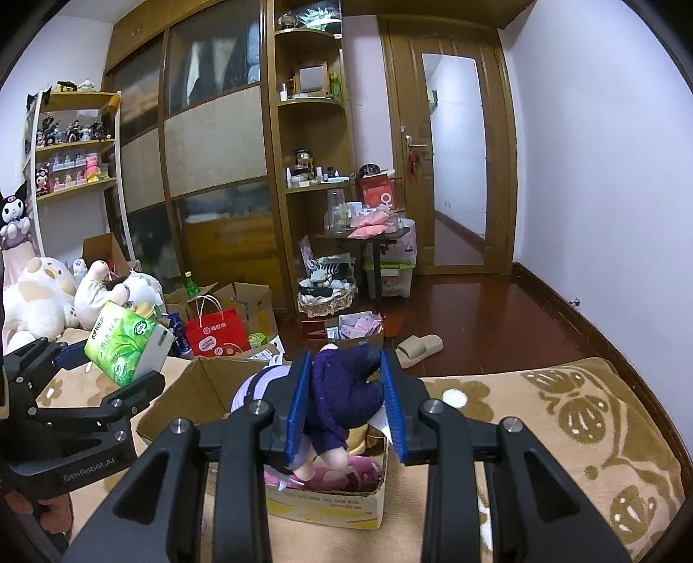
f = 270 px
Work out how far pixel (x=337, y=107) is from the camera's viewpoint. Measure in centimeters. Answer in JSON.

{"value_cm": 116.8}

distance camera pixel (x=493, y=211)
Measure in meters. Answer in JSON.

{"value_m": 1.659}

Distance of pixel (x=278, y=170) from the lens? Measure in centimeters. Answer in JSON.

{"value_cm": 113.1}

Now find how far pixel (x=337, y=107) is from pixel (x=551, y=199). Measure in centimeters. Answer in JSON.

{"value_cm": 138.6}

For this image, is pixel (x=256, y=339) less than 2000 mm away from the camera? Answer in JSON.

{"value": true}

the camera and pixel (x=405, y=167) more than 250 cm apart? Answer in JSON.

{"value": false}

